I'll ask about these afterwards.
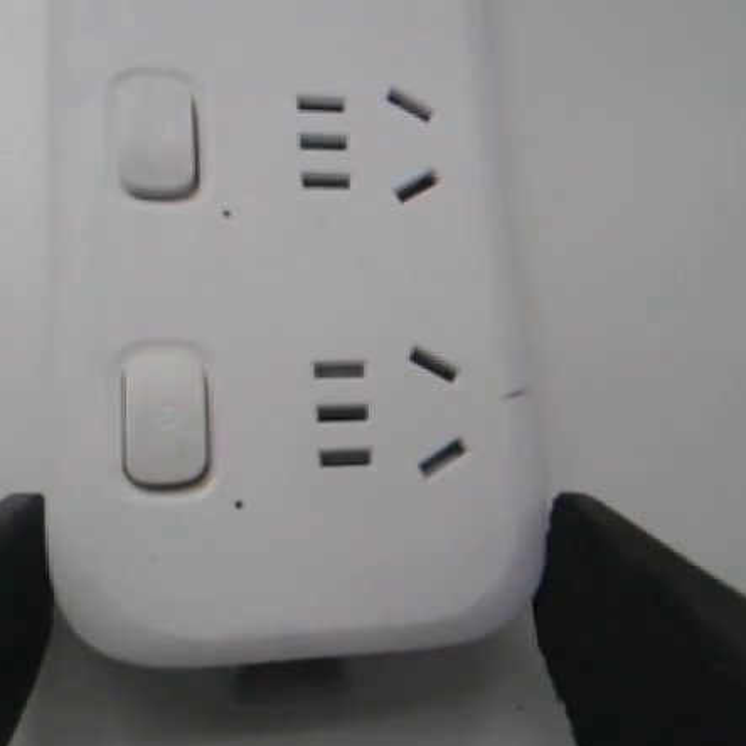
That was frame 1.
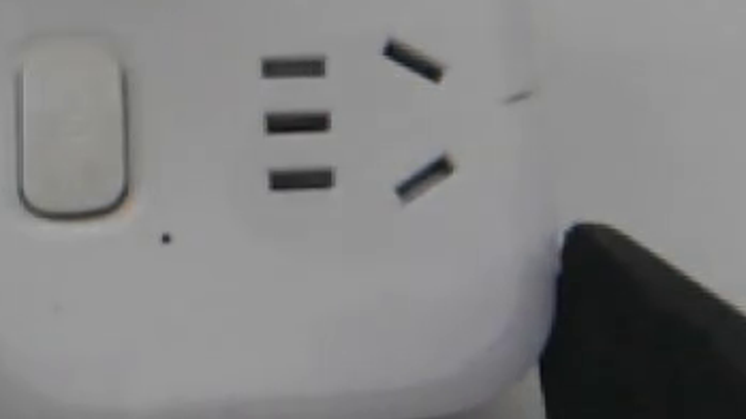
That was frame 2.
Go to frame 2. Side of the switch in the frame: left.
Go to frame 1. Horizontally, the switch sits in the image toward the left.
